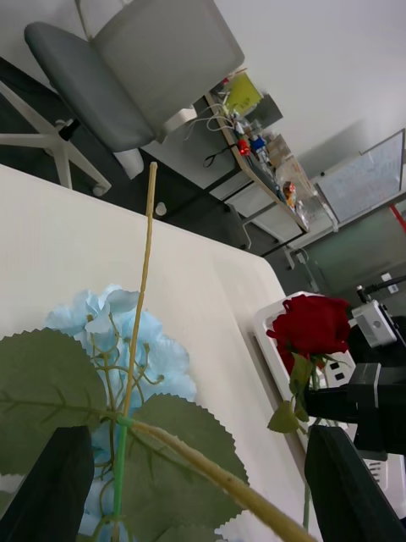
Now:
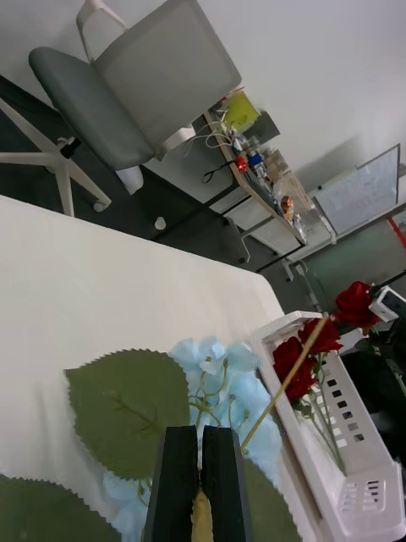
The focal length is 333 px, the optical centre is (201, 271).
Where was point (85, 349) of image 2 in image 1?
hidden
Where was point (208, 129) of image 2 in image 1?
[210, 111]
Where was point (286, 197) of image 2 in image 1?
[288, 183]
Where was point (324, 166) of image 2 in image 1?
[327, 152]
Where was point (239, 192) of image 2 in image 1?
[241, 178]
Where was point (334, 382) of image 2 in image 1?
[337, 365]
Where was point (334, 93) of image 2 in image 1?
[339, 75]
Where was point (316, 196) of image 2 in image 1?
[319, 182]
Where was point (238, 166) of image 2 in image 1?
[240, 150]
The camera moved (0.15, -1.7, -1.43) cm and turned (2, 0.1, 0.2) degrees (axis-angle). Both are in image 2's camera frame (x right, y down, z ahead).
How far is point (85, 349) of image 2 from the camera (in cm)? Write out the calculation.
In image 1: hidden, so can't triangulate
Depth by eye ~ 31.7 cm
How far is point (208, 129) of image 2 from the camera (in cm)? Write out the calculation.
In image 1: (210, 111)
Lens distortion: small
Corrected for the turn = (210, 111) rotated by (-2, -0.1, -0.2) degrees = (209, 125)
Shift in y = 125 - 129 = -4 px, too small to triangulate
Depth by eye ~ 205.1 cm
